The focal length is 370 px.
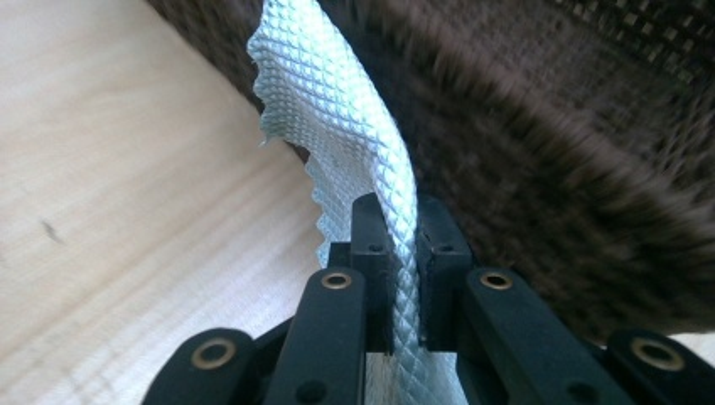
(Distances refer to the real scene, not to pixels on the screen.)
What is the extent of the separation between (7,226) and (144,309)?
81 mm

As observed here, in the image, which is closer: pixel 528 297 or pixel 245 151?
pixel 528 297

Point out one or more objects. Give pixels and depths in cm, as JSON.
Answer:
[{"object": "pale cloth", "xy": [354, 127], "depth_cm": 9.4}]

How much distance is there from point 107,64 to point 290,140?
0.158 metres

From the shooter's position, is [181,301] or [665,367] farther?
[181,301]

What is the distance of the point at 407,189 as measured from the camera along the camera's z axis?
9.2 centimetres

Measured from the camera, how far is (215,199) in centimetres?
19.2

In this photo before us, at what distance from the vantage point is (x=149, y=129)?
0.208m

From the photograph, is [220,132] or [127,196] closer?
[127,196]

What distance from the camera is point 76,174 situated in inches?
7.49

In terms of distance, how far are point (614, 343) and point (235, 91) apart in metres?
0.225

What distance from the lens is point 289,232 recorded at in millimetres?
188

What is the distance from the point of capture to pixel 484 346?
0.208 ft

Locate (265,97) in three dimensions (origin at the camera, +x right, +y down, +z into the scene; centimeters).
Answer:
(-3.3, -3.8, 13.2)

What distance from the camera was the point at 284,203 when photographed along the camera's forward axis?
195 mm

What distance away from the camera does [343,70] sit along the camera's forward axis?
0.095 m

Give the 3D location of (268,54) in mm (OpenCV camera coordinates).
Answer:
(-26, -43, 105)

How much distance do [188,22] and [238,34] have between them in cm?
6.7
